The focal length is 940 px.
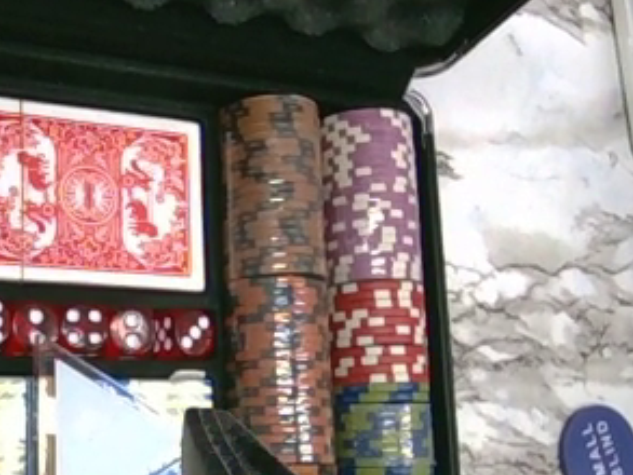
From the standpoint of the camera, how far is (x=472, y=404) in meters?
0.438

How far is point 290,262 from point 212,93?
70 millimetres

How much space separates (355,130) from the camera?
0.378 m

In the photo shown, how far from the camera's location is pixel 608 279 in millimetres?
502

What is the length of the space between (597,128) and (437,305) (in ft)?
0.584

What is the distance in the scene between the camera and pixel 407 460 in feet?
1.156

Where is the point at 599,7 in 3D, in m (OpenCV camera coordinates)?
(0.142, -0.118, 0.543)

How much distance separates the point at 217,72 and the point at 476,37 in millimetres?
103

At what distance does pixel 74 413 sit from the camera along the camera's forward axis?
29.6 cm

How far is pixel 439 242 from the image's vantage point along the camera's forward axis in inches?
15.70

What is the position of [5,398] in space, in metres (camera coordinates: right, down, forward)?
(-0.101, 0.052, 0.291)

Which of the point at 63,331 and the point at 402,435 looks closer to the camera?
the point at 63,331

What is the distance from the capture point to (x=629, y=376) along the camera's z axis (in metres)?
0.496

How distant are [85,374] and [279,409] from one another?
0.231 ft

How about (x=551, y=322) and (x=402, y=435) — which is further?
(x=551, y=322)

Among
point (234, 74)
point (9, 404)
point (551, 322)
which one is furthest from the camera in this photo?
point (551, 322)

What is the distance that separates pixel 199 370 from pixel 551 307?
20.5 centimetres

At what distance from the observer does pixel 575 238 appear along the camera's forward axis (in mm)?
497

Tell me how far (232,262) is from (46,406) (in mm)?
90

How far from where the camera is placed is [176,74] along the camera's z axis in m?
0.339

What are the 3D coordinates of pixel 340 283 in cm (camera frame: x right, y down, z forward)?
(0.8, 1.8, 36.8)

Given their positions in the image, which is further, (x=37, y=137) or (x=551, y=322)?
(x=551, y=322)

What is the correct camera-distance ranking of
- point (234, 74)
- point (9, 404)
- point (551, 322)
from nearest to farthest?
point (9, 404) → point (234, 74) → point (551, 322)
